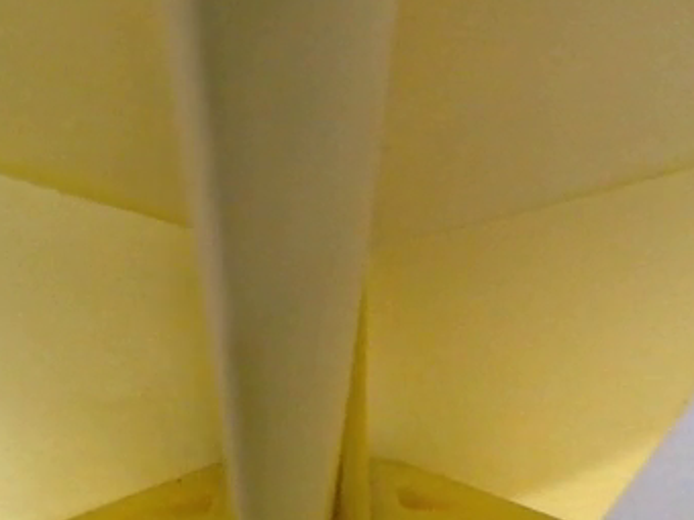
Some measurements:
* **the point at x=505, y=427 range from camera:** 9.6 centimetres
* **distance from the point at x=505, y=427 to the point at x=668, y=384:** 2.2 centimetres
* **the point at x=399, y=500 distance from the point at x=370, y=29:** 4.6 centimetres
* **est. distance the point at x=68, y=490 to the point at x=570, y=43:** 7.5 centimetres
